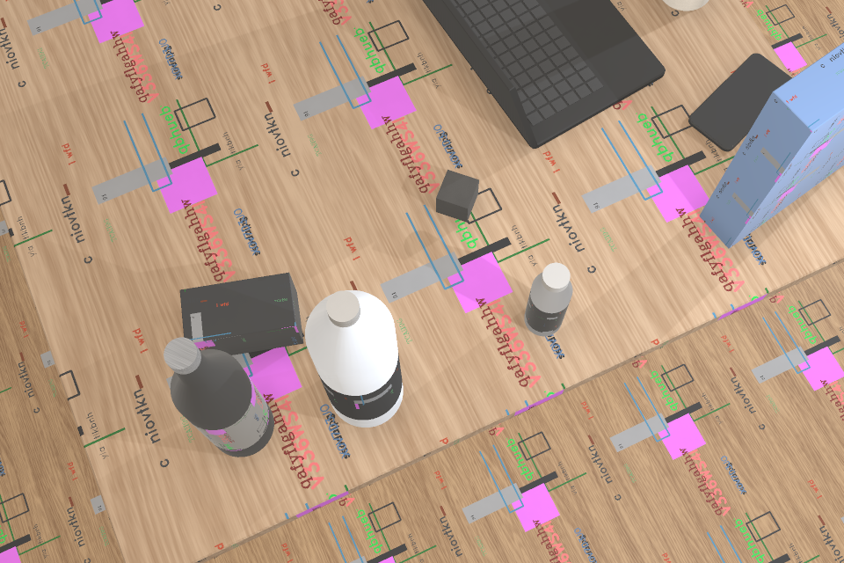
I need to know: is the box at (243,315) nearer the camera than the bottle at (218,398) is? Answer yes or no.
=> No.
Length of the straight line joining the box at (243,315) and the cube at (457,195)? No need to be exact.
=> 1 ft.
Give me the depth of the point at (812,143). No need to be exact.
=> 3 ft.
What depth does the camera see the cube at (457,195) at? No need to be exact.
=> 4 ft.
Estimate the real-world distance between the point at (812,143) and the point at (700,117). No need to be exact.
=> 1 ft.
